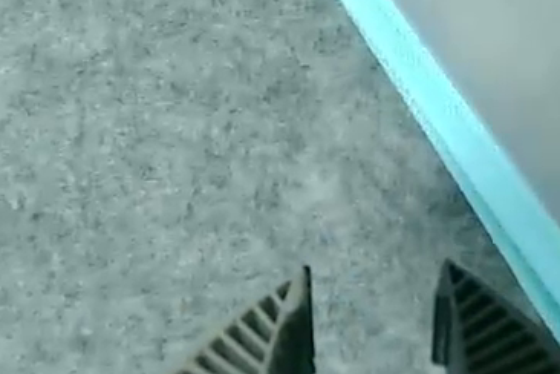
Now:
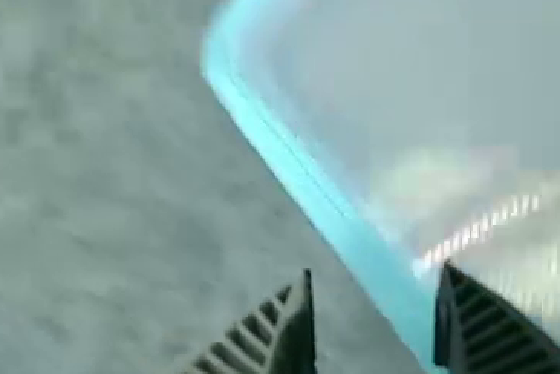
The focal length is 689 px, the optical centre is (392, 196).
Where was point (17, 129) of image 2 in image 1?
out of view
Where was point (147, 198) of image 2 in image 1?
[237, 43]
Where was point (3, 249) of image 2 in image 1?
[88, 84]
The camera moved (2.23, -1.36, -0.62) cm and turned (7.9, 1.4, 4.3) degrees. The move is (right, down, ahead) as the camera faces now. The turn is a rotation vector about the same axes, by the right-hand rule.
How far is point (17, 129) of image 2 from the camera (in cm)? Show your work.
In image 1: out of view, so can't triangulate
Estimated depth ≈ 22.4 cm
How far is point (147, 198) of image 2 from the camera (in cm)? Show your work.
In image 1: (237, 43)
Lens distortion: small
Corrected for the turn = (237, 43) rotated by (-7.9, -1.4, -4.3) degrees = (215, 152)
Shift in x = 215 - 147 = 68 px
Pixels from centre = 215 - 392 = -177 px
Depth = (focal length · move right - pixels from centre · move ahead) / shift = (689 · 2.23 - (-177) · (-0.62)) / 68 = (1536.47 - 109.74) / 68 = 1426.73 / 68 = 21.0 cm
